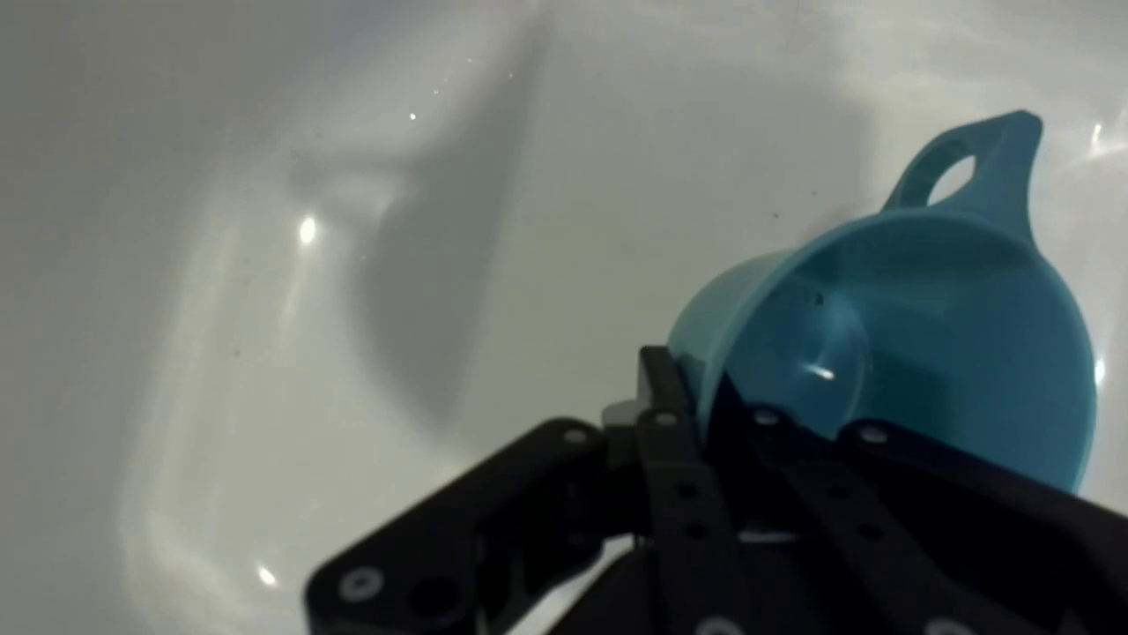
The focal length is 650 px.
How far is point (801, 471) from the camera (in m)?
0.102
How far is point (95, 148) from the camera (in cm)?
24.5
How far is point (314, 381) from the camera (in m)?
0.263
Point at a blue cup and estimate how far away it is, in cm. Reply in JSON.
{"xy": [924, 326], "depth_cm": 18.5}
